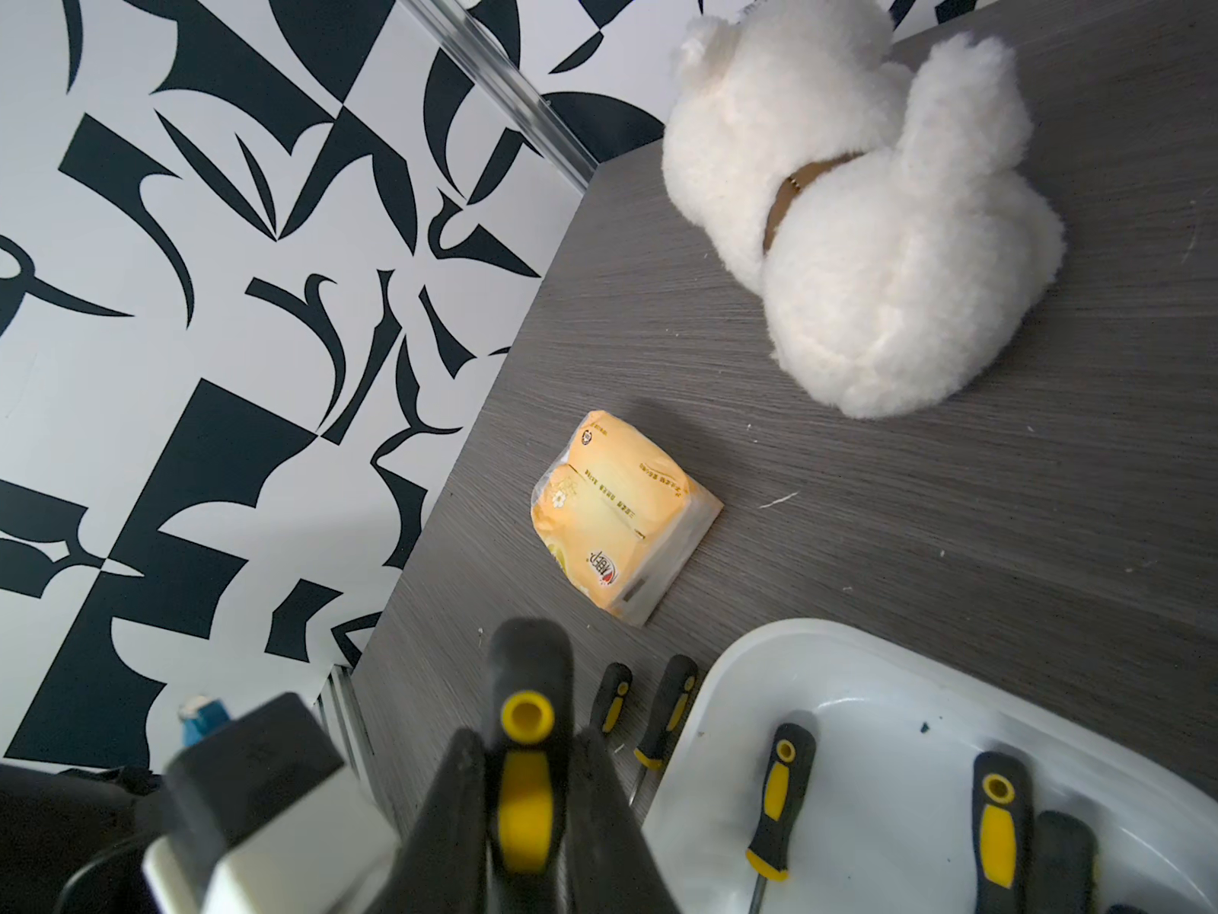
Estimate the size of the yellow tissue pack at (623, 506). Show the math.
True size ~ 10.4 cm
Edges: (570, 581), (663, 451)
Size in pixels = sqrt((663 - 570)**2 + (581 - 451)**2) = 160 px
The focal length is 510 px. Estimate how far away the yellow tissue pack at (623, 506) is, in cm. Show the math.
Distance = focal length * true size / size in pixels = 510 * 10.4 / 160 = 33.1 cm
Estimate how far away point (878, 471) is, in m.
0.269
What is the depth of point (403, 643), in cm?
59.3
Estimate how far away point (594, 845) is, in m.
0.064
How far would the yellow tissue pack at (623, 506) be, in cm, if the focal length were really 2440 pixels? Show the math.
Distance = focal length * true size / size in pixels = 2440 * 10.4 / 160 = 158.6 cm
